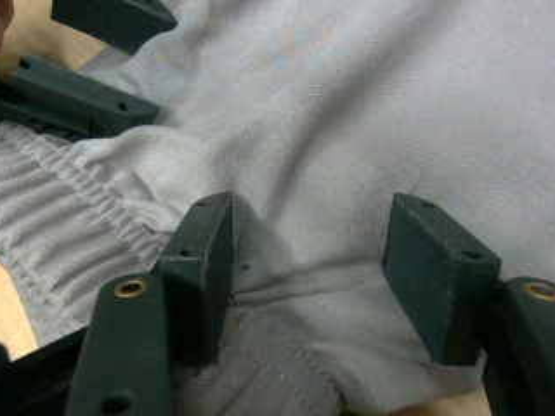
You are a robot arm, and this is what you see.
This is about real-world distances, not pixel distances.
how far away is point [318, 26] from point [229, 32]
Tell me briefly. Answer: The estimated distance from point [318, 26] to point [229, 32] is 0.035 m.
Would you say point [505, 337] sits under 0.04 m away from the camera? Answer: no
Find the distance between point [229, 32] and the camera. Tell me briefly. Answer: The distance from the camera to point [229, 32] is 0.148 m.
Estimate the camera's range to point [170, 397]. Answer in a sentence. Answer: From the viewpoint of this photo, point [170, 397] is 0.045 m away.
